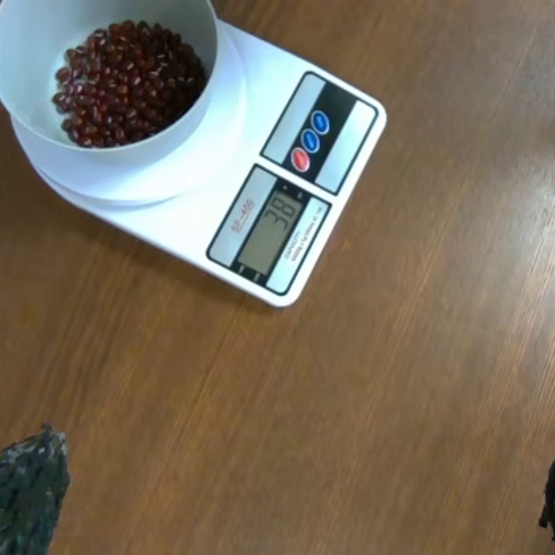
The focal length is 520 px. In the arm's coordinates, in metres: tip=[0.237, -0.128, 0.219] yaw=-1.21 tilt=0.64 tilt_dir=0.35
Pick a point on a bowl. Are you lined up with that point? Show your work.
Bowl: pixel (40, 26)
Spot straight below the gripper: (310, 410)
Offset right in the picture ≈ -0.156 m
Offset up in the picture ≈ 0.214 m
Picture right, in the arm's axes = (cos(yaw), sin(yaw)) = (cos(-1.21), sin(-1.21)) = (0.353, -0.936)
Picture up, in the arm's axes = (-sin(yaw), cos(yaw)) = (0.936, 0.353)
Move = offset right × picture right + offset up × picture up = -0.156 × (0.353, -0.936) + 0.214 × (0.936, 0.353) = (0.145, 0.222) m
Goal = tip + move = (0.237, -0.128) + (0.145, 0.222) = (0.382, 0.094) m
Distance to move = √(0.145² + 0.222²) = 0.265 m
Lined up (within 0.02 m)? 0.265 ≥ 0.02, so no
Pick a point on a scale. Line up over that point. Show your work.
Scale: pixel (236, 204)
Spot straight below the gripper: (310, 410)
Offset right in the picture ≈ -0.048 m
Offset up in the picture ≈ 0.126 m
Picture right, in the arm's axes = (cos(yaw), sin(yaw)) = (cos(-1.21), sin(-1.21)) = (0.353, -0.936)
Picture up, in the arm's axes = (-sin(yaw), cos(yaw)) = (0.936, 0.353)
Move = offset right × picture right + offset up × picture up = -0.048 × (0.353, -0.936) + 0.126 × (0.936, 0.353) = (0.101, 0.089) m
Goal = tip + move = (0.237, -0.128) + (0.101, 0.089) = (0.338, -0.039) m
Distance to move = √(0.101² + 0.089²) = 0.135 m
Lined up before moving (within 0.02 m)? 0.135 ≥ 0.02, so no
